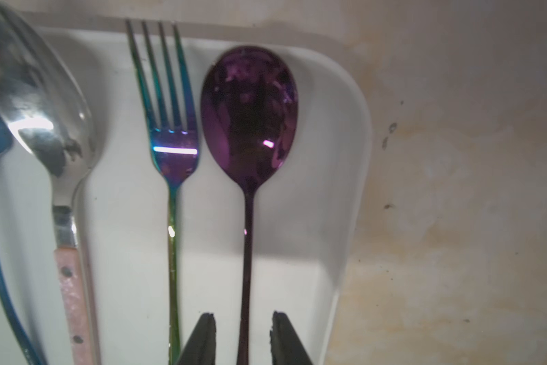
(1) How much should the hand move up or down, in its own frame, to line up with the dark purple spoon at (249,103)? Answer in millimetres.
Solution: It's 72 mm up.
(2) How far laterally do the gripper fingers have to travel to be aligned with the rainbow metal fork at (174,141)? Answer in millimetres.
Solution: 32 mm left, approximately.
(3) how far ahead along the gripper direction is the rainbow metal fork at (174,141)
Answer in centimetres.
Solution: 3.2 cm forward.
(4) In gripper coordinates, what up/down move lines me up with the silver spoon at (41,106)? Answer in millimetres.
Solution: It's 71 mm up in the gripper's frame.
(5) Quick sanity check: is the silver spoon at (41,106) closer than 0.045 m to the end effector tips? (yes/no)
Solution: No.
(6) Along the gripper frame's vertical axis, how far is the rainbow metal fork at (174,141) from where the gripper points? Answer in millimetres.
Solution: It's 57 mm up in the gripper's frame.
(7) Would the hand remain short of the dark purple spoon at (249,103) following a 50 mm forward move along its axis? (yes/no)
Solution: No.
